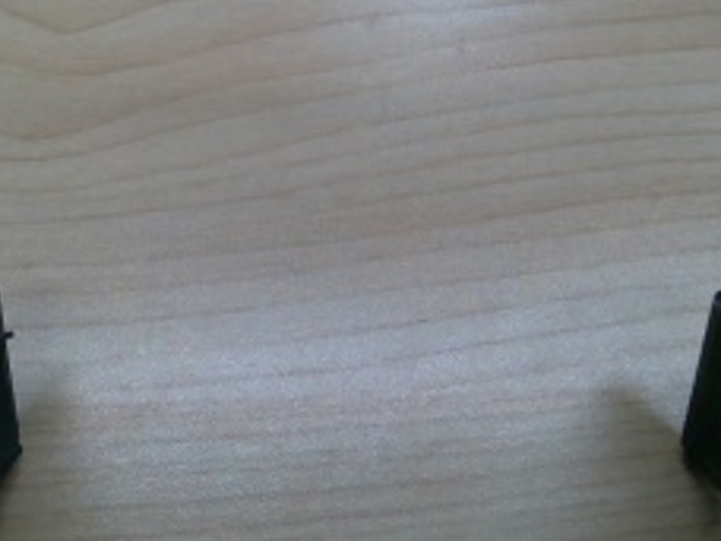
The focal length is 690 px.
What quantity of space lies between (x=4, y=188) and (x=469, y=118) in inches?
4.16

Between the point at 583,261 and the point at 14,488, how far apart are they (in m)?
0.121

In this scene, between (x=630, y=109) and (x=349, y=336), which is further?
(x=630, y=109)

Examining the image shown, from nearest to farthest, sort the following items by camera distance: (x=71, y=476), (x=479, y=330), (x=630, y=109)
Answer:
(x=71, y=476)
(x=479, y=330)
(x=630, y=109)

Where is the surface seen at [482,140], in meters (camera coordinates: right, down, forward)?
(0.027, -0.029, 0.160)

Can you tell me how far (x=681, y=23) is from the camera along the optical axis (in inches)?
7.22

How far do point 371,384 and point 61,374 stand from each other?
0.196 ft

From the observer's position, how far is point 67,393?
0.124 m

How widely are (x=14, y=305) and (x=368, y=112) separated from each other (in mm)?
89

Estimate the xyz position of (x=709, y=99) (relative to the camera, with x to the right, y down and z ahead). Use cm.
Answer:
(8.1, -4.0, 17.3)

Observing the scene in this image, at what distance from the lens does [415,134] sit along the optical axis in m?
0.159

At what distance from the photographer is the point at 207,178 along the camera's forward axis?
0.487ft

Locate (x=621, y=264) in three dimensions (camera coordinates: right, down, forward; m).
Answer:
(0.053, -0.001, 0.150)

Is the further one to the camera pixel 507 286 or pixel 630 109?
pixel 630 109

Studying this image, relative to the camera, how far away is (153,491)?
11.8cm

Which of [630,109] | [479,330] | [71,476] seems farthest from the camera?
[630,109]

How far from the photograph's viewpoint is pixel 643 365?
14.0 cm

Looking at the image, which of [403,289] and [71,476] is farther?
[403,289]

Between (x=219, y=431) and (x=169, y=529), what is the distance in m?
0.019

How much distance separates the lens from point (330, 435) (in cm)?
12.6

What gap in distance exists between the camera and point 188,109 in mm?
156

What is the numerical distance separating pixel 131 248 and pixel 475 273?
0.072 metres

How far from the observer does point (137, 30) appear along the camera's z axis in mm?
166
